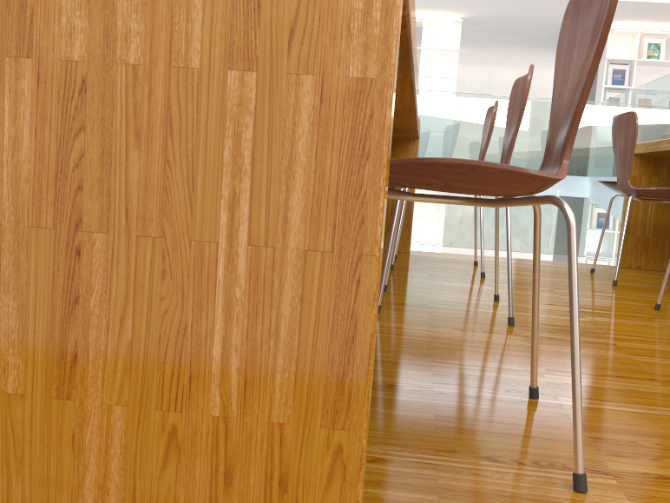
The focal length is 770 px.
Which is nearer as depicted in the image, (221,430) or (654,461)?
(221,430)

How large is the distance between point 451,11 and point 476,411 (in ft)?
28.2

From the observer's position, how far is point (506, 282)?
2928mm

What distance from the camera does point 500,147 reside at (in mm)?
3830

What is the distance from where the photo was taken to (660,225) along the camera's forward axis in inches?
149

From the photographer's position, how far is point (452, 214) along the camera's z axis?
152 inches

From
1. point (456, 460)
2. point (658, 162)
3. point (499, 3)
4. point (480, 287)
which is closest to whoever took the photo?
point (456, 460)

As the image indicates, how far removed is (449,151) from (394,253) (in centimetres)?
99

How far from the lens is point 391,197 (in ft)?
3.60

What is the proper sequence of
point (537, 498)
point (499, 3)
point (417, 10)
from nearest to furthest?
point (537, 498) < point (499, 3) < point (417, 10)

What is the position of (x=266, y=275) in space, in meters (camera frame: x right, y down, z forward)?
(-0.06, 0.02, 0.65)

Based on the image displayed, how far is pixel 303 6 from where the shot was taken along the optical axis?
0.62 m

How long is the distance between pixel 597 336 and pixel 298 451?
1514mm

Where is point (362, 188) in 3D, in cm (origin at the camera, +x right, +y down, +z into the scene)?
(2, -5, 63)

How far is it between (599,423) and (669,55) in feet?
36.5

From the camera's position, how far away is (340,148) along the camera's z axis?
2.06ft

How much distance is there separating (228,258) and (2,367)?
23cm

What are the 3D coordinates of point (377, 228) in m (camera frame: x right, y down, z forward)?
(0.04, -0.02, 0.63)

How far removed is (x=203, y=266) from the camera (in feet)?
2.14

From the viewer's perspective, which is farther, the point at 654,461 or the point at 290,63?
the point at 654,461

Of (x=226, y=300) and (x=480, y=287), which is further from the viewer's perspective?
(x=480, y=287)

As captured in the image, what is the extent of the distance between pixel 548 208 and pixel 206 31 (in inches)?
135

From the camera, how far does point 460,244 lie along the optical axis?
12.8ft
